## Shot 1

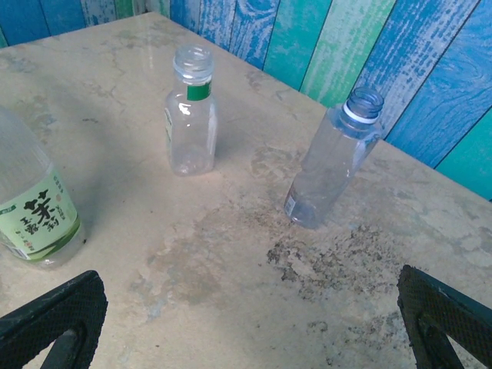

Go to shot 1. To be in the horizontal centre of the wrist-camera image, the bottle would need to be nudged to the left.
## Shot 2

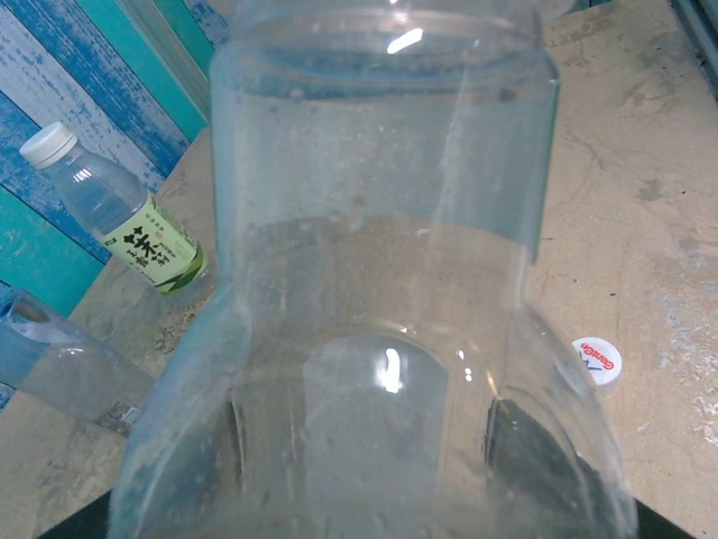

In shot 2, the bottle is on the left.
